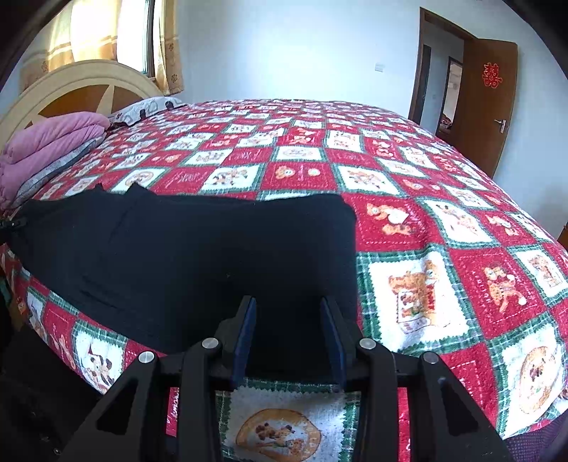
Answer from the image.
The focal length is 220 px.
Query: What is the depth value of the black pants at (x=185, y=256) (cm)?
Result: Around 13.0 cm
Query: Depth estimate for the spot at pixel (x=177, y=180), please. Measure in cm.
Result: Around 29.2 cm
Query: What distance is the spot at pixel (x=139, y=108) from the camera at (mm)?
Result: Around 820 mm
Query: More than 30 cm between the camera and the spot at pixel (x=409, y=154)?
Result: Yep
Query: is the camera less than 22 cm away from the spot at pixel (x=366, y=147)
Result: Nope
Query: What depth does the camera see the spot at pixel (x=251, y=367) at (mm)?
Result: Around 112 mm
